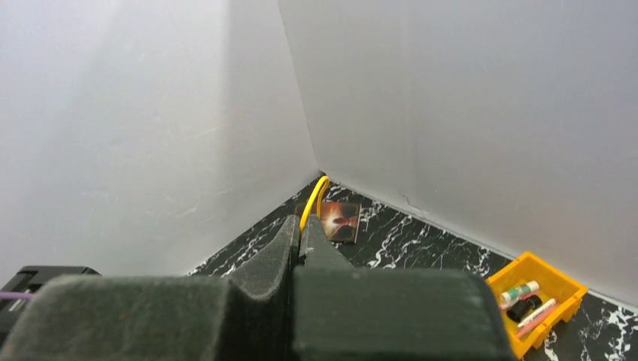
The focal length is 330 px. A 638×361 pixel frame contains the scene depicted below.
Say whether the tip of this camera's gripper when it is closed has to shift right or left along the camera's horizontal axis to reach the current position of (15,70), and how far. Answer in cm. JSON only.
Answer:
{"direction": "left", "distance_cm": 53.2}

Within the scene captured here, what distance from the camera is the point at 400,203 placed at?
968 mm

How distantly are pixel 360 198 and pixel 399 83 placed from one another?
0.396 m

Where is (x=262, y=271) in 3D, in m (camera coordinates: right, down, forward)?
(-0.014, 0.022, 0.081)

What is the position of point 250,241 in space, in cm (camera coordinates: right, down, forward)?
(-20.8, 17.3, 97.6)

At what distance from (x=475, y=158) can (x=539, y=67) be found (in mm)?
227

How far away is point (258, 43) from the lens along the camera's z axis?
2.896ft

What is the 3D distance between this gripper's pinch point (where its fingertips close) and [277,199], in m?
0.959

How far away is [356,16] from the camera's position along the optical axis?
2.462 ft

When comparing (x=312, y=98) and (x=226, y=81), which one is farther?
(x=312, y=98)

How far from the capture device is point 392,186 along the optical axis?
974mm

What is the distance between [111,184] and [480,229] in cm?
89.5

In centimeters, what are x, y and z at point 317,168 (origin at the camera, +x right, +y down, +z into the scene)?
(-0.9, -5.8, 120.8)

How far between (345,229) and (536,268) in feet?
1.503

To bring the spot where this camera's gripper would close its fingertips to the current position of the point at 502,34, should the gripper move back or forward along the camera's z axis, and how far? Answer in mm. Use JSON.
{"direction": "forward", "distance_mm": 417}

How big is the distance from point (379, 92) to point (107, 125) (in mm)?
632

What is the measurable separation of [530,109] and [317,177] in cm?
73.6

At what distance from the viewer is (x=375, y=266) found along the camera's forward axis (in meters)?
0.820

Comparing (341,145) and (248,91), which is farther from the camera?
(341,145)

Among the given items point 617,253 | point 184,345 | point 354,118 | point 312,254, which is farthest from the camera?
point 354,118

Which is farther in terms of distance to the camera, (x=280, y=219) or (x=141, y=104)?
(x=280, y=219)

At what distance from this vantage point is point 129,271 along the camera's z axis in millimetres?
843

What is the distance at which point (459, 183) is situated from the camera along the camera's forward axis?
0.795 metres

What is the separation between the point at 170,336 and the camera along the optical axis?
0.098 ft

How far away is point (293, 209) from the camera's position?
41.70 inches

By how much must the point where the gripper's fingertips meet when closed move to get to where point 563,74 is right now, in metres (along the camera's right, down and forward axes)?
(0.412, -0.199, 0.386)

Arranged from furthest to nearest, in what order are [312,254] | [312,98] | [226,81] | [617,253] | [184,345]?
1. [312,98]
2. [226,81]
3. [617,253]
4. [312,254]
5. [184,345]
